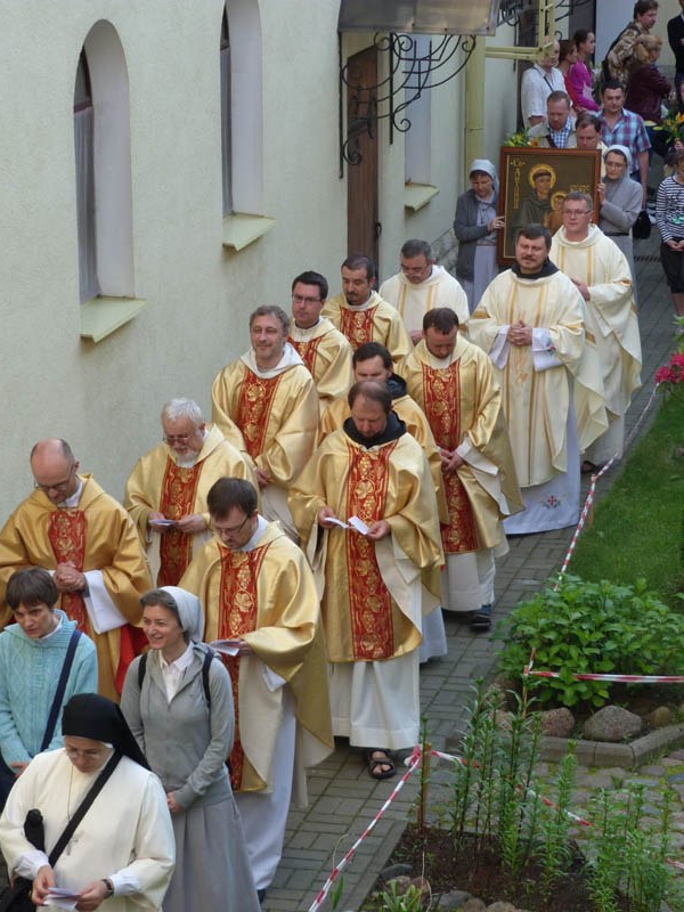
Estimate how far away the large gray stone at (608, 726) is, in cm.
903.9
